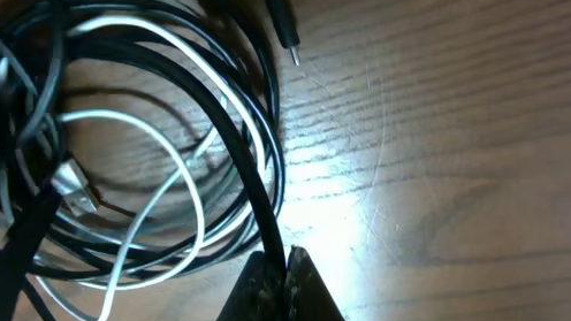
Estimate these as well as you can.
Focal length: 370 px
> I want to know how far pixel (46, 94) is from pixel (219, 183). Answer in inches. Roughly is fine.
3 in
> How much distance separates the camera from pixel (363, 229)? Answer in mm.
182 mm
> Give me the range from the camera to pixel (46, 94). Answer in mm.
129 mm
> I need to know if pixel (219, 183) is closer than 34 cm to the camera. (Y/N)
Y
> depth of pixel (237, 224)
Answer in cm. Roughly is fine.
17 cm
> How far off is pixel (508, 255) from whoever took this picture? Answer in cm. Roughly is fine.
19 cm
